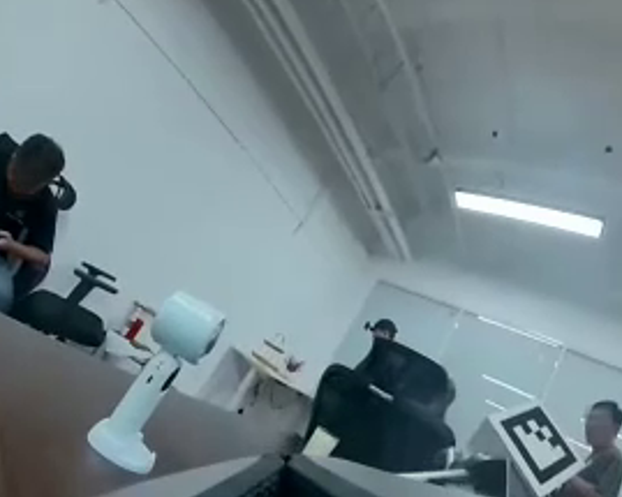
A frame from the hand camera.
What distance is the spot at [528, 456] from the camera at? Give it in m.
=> Maybe 0.191 m.
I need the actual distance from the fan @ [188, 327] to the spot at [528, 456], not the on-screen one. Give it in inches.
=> I get 11.4 in.
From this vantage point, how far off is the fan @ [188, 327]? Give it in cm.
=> It's roughly 30.0 cm from the lens.
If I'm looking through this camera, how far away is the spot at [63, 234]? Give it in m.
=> I'd estimate 1.910 m.
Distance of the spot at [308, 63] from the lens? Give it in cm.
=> I'd estimate 251.2 cm.
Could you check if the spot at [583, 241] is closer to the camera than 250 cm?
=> nope
